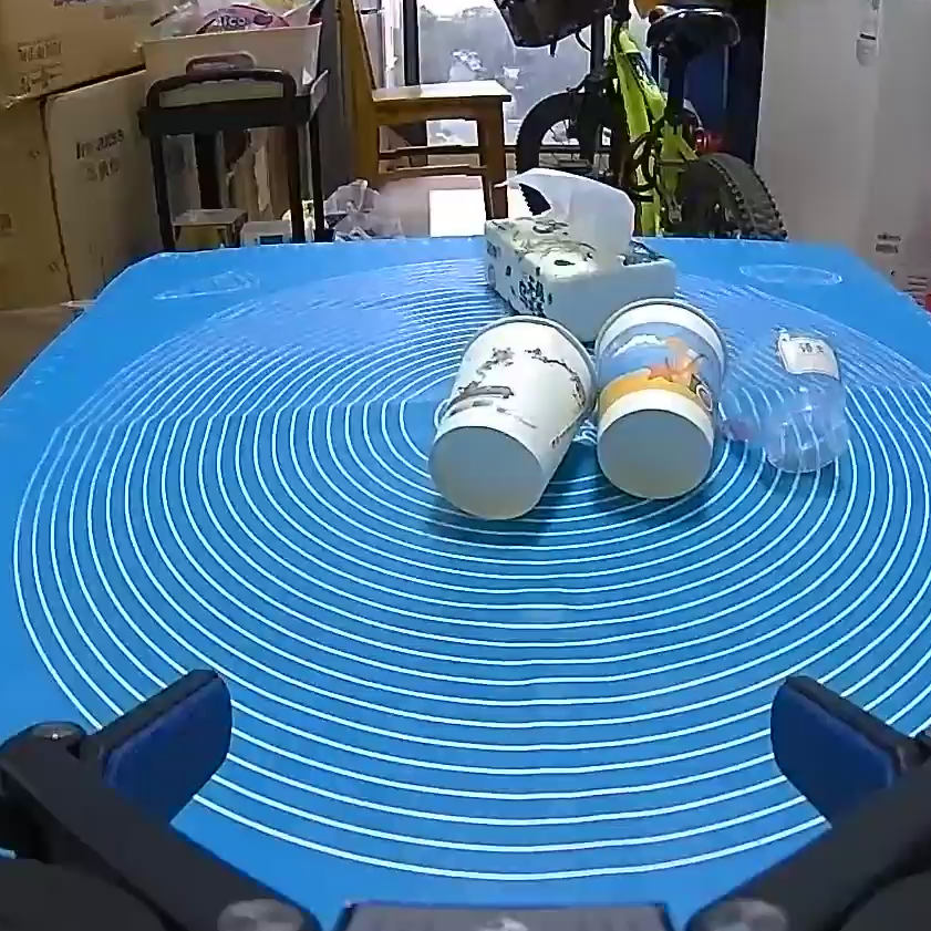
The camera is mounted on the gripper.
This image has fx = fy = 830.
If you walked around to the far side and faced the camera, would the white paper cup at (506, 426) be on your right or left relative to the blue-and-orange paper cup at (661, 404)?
Right.
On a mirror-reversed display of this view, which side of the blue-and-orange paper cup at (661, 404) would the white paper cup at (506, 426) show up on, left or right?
Right.
